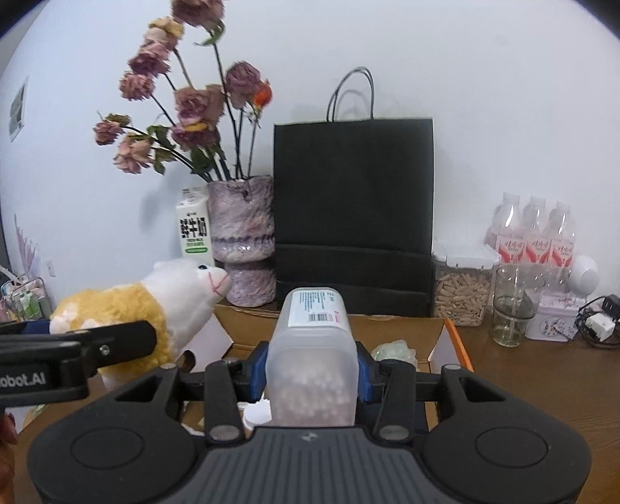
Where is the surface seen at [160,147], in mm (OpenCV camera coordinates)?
(-272, -239, 429)

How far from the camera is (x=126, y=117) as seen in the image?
419 millimetres

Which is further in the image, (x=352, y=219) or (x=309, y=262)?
(x=309, y=262)

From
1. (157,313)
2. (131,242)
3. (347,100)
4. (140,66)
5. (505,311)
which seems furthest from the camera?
(131,242)

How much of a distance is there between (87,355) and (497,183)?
1.929 ft

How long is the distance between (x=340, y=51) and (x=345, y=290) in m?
0.456

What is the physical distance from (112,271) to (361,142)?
911mm

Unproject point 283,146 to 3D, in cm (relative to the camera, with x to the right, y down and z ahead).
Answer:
(-4.4, -21.3, 42.4)

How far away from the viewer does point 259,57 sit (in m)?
0.463

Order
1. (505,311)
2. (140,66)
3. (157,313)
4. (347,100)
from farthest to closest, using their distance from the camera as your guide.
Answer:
1. (347,100)
2. (505,311)
3. (140,66)
4. (157,313)

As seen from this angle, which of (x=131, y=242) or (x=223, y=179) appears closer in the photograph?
(x=223, y=179)

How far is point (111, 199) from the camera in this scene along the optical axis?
72.6 cm

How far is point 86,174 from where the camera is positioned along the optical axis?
0.731 m

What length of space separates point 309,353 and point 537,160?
0.565 m

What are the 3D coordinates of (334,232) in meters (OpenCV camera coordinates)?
(0.036, -0.075, 0.449)

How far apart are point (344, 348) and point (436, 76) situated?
52.9 cm

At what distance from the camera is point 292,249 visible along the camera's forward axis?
0.477 metres

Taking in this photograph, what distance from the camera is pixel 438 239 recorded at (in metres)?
0.504

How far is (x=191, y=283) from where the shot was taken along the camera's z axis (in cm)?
17.7

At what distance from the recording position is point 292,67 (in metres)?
0.457

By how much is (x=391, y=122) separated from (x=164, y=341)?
0.390 metres

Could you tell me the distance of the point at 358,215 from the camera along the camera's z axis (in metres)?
0.426

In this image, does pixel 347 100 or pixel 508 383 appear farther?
pixel 347 100
